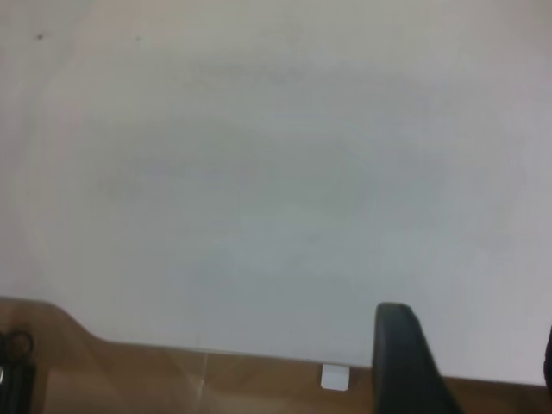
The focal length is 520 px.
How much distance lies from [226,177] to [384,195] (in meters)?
0.135

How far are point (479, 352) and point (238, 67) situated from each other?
31.5cm

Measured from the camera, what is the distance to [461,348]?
0.405 meters

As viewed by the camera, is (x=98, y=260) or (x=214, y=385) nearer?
(x=98, y=260)

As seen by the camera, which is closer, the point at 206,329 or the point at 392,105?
the point at 206,329

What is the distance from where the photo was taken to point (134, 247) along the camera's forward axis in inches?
16.94

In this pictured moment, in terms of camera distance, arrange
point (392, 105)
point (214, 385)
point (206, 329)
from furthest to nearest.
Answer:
point (214, 385)
point (392, 105)
point (206, 329)

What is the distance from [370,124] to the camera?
0.464 m

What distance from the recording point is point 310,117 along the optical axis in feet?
1.531

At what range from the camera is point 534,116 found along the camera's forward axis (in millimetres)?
466

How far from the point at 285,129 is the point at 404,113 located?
106 mm

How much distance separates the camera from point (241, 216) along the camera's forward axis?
0.439 m

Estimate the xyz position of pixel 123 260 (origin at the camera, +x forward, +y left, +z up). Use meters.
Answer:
(0.427, 0.120, -0.039)

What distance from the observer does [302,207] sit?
44.1cm

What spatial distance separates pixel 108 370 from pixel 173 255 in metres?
1.038

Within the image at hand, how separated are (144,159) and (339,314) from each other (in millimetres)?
211

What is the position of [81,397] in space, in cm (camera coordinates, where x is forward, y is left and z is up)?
(132.6, 47.5, -46.6)

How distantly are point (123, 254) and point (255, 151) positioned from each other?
0.141 meters

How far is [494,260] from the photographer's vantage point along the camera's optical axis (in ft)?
1.400

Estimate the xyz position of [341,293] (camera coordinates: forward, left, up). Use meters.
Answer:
(0.418, -0.056, -0.066)

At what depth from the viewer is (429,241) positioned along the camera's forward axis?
0.432m

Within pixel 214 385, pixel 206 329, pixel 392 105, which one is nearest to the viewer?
pixel 206 329

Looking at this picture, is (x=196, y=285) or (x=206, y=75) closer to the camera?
(x=196, y=285)
